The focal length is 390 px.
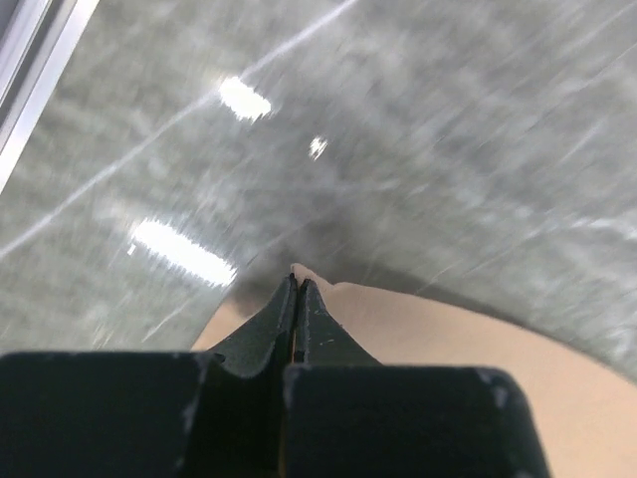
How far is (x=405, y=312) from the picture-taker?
0.723ft

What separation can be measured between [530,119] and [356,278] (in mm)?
121

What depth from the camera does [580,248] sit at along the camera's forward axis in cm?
21.9

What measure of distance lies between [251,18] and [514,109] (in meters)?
0.135

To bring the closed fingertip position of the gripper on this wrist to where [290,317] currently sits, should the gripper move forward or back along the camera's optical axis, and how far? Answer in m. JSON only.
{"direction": "back", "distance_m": 0.043}

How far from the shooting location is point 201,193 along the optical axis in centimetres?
19.2

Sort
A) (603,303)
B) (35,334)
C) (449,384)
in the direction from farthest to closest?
(603,303) → (35,334) → (449,384)

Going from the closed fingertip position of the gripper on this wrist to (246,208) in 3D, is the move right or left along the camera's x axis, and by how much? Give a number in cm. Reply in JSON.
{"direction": "left", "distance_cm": 3.0}

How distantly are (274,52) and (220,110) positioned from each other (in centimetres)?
3.6

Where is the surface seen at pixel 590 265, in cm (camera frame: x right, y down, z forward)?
(15.8, 1.4, 22.3)

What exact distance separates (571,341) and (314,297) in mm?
199

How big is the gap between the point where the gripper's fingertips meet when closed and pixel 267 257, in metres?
0.059

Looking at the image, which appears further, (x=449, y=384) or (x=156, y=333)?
(x=156, y=333)

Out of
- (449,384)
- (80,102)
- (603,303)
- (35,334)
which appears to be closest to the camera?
(449,384)

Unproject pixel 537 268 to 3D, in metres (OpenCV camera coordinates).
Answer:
(0.126, 0.015, 0.220)

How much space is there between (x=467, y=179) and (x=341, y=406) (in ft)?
0.633

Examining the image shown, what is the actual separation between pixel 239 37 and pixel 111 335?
164 millimetres

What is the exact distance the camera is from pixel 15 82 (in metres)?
0.173

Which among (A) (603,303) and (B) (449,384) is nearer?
(B) (449,384)

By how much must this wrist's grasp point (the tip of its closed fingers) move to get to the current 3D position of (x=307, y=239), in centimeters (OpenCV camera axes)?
(0.1, -1.9, 5.4)

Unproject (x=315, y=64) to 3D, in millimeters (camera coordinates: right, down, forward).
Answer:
(-1, -83, 181)

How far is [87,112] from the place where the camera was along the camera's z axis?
0.178m

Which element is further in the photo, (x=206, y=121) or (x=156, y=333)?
(x=156, y=333)

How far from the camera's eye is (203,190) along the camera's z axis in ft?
0.629

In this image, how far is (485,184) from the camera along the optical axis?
204 mm

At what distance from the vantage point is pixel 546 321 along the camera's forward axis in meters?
0.230

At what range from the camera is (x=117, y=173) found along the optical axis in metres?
0.186
